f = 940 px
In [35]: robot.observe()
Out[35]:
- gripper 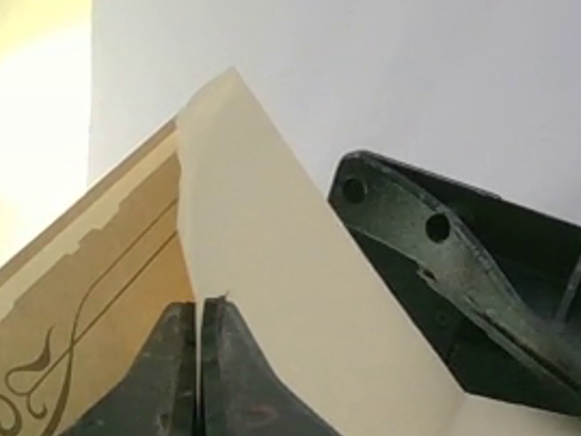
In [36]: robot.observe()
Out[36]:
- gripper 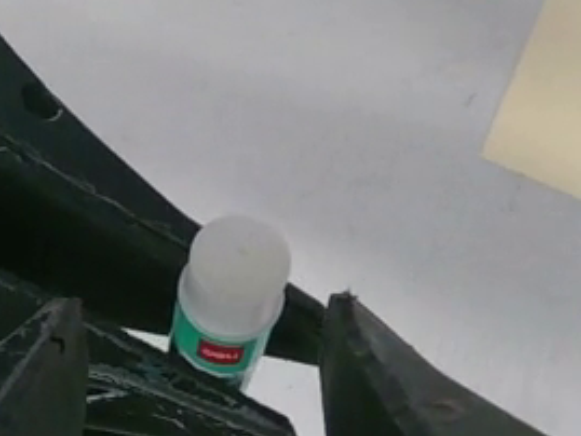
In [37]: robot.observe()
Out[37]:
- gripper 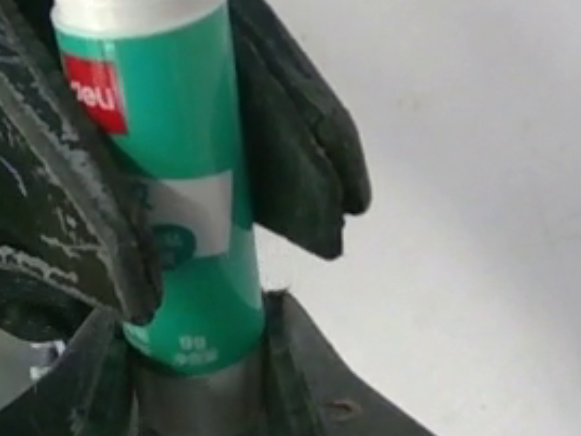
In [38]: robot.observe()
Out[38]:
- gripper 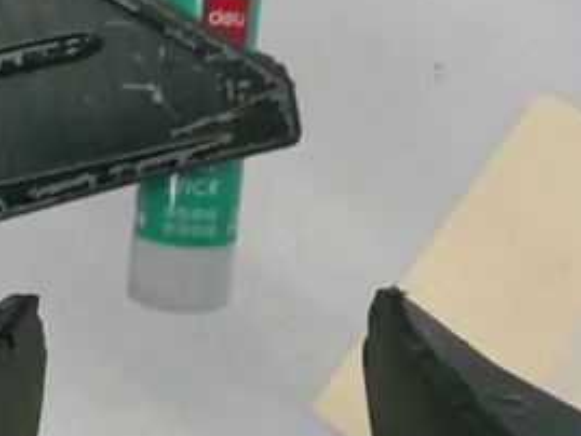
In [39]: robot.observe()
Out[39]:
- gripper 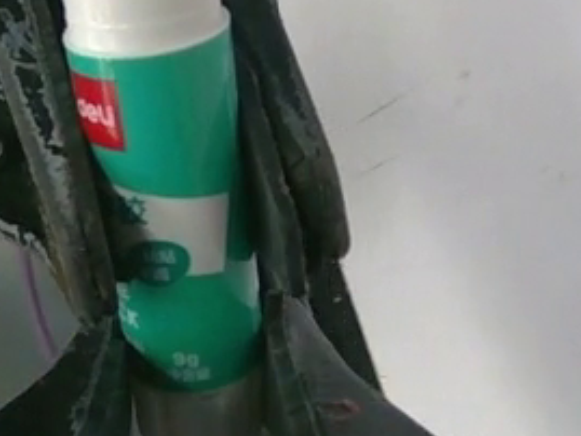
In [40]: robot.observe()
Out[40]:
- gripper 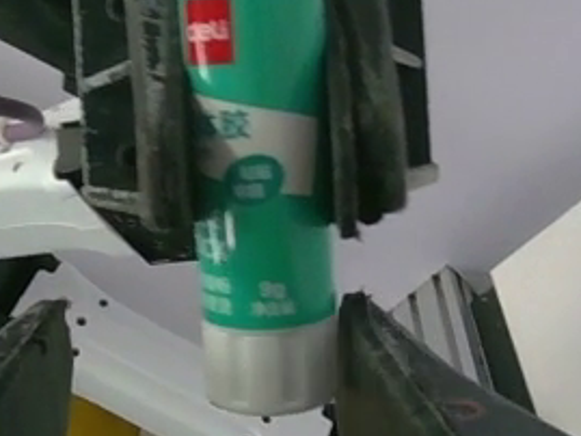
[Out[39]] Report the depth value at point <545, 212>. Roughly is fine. Maybe 549 millimeters.
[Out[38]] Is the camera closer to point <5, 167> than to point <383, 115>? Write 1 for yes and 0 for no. 1
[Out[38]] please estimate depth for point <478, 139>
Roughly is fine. The camera is 530 millimeters from point <478, 139>.
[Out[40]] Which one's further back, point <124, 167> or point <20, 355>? Point <124, 167>, I'd say.
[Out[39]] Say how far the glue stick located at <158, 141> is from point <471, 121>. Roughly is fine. Close to 513 millimeters.
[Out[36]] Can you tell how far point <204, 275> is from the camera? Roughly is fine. I'd say 164 millimeters.
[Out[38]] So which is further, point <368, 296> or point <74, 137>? Point <368, 296> is farther.
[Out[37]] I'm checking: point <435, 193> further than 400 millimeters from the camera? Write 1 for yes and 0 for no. 1
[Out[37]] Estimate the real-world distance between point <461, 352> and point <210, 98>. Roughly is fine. Estimated: 406 millimeters.
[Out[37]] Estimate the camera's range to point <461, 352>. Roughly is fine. 491 millimeters or so.
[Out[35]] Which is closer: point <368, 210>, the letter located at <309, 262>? Closer: the letter located at <309, 262>
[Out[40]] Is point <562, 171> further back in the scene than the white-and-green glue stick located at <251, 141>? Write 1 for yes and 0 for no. 1
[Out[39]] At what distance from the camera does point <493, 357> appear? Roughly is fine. The depth is 530 millimeters.
